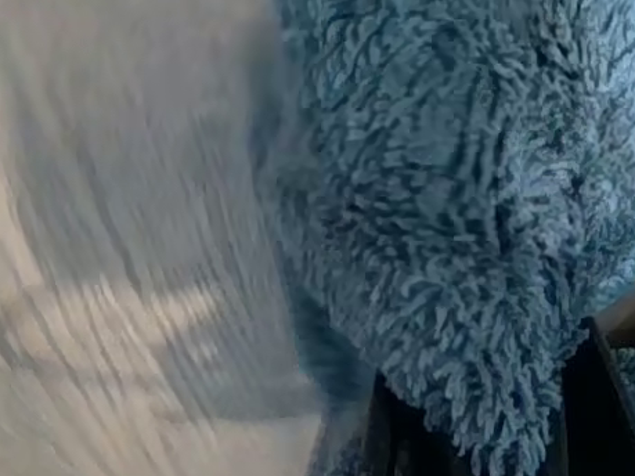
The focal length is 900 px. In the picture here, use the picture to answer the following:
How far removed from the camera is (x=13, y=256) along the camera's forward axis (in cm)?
47.8

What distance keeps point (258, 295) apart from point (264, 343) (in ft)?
0.114

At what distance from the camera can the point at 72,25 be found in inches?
16.70

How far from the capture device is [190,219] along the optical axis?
1.588 ft

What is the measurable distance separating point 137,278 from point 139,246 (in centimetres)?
2.0

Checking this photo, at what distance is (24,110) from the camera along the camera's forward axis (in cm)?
44.1

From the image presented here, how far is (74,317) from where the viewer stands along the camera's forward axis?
50.3 centimetres

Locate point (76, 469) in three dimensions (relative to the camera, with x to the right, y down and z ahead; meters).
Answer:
(-0.147, 0.143, 0.558)

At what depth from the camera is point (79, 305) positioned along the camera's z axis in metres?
0.499

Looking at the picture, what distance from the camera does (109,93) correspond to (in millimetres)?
443

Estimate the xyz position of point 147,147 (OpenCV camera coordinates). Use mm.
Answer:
(-82, -42, 459)

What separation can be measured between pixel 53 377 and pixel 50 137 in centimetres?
14.6

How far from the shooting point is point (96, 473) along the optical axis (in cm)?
56.4

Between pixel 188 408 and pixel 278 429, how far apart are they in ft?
0.196

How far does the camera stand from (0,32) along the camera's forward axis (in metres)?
0.420

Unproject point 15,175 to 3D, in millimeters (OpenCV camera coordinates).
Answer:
(-143, -28, 456)

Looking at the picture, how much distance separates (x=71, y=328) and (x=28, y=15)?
16.9 centimetres
